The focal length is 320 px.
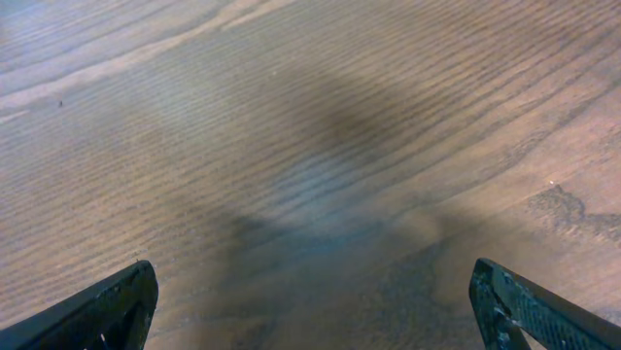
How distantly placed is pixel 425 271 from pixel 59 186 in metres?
0.195

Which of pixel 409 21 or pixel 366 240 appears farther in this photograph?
pixel 409 21

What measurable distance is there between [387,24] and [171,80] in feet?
0.458

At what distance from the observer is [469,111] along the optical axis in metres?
0.157

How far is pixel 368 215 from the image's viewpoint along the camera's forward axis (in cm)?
14.2

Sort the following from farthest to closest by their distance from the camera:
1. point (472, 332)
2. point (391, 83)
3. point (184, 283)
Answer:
point (391, 83) > point (184, 283) > point (472, 332)

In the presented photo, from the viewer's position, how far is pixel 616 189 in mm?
131

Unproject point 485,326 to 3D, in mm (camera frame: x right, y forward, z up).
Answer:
(50, 89, -43)

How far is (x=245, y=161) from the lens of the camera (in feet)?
0.536

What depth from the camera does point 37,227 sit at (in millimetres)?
164

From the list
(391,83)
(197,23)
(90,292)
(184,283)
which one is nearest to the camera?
(90,292)

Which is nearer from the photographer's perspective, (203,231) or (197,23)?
(203,231)

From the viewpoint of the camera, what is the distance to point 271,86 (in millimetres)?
184

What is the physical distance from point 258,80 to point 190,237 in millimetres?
98

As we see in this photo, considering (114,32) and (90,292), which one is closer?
(90,292)

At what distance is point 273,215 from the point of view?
14.8 cm

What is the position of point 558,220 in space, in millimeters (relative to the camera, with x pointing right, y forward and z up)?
(102, 129, -19)

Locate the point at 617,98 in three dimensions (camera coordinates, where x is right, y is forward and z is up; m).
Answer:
(0.145, 0.149, 0.036)

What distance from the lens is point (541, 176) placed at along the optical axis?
13.8 cm

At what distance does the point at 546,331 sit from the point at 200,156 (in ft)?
0.511

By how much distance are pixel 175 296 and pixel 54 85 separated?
0.594 feet

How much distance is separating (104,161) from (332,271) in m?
0.142

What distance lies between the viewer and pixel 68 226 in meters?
0.162
